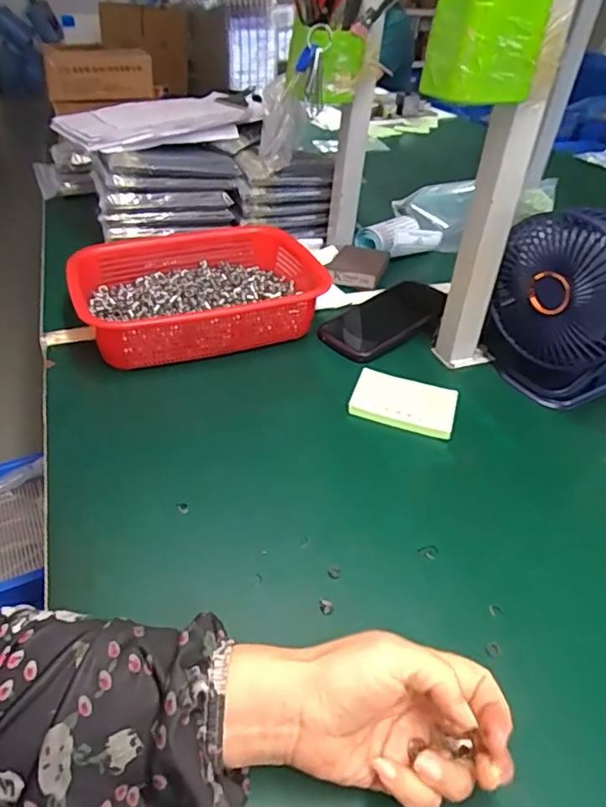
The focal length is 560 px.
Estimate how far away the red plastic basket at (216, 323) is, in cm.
68.0
